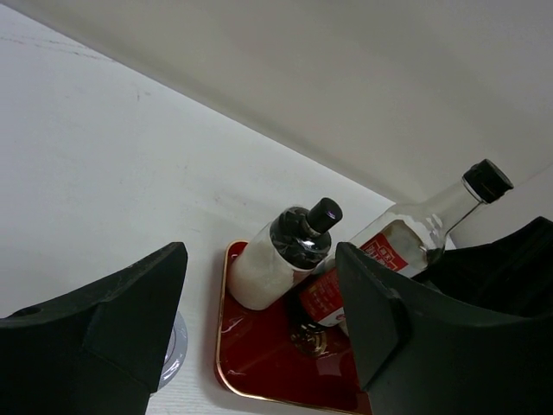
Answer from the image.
From the viewpoint of this photo, the spot at pixel (x=466, y=108) is 655 mm away.
The spot at pixel (x=264, y=124) lies at roughly 647 mm from the camera.
Measured point to point, the spot at pixel (x=264, y=124) and the spot at pixel (x=92, y=95) are 310 mm apart.
Relative to the camera, the spot at pixel (x=430, y=26) sits at a depth of 534 mm.
Going straight from the spot at pixel (x=466, y=108) to the spot at pixel (x=297, y=199) covers 399 mm.
Along the camera's viewing axis, the spot at pixel (x=105, y=379) is 81 mm out.
